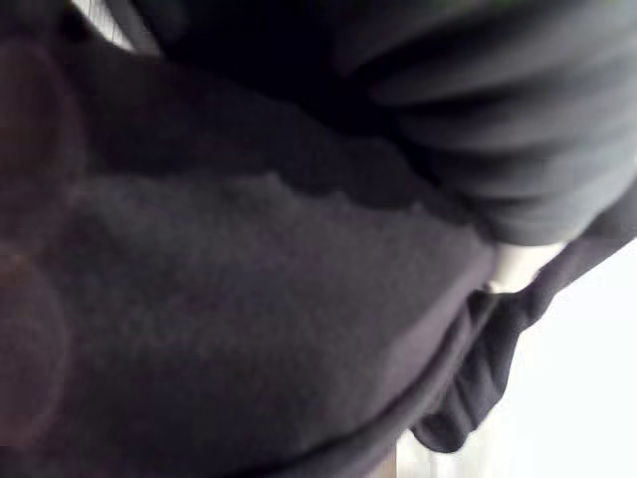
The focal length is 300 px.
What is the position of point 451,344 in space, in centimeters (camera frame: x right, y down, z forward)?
(3.7, 2.9, 9.1)

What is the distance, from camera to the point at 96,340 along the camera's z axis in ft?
0.232

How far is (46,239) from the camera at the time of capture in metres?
0.071

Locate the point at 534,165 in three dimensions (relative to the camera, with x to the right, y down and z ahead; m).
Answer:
(0.045, -0.018, 0.066)

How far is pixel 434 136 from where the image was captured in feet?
0.197

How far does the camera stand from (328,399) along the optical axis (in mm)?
60

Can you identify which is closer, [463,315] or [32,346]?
[32,346]

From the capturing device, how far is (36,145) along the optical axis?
0.068 metres

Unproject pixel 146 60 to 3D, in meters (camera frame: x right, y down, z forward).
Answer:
(-0.040, -0.041, 0.067)

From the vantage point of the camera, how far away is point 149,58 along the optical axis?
0.218ft

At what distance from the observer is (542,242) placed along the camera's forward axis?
0.084 meters

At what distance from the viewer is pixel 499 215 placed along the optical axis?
79 mm

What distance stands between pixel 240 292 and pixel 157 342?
0.071ft

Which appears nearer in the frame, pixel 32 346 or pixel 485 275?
pixel 32 346

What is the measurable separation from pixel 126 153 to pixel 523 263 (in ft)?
0.392

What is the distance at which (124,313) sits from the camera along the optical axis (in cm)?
7.2

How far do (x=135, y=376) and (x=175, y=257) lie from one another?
0.029 m

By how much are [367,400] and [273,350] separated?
2.5cm

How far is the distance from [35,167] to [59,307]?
0.108 feet

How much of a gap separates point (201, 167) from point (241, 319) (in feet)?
0.136
